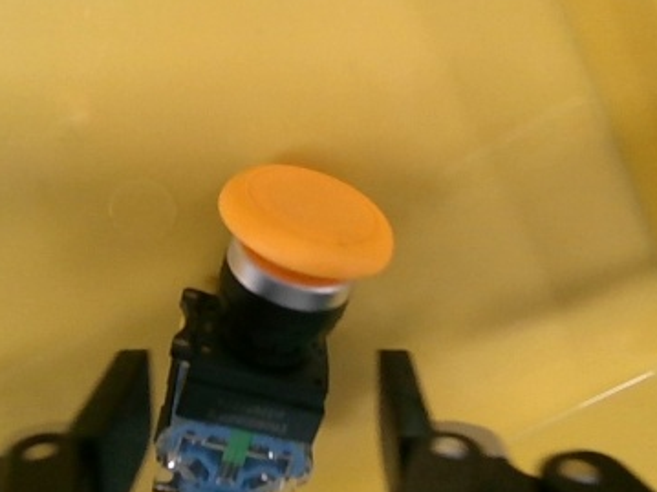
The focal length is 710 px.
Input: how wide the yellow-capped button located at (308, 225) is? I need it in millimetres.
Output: Looks like 38 mm.
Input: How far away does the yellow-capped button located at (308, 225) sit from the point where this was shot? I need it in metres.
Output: Maybe 0.146 m.
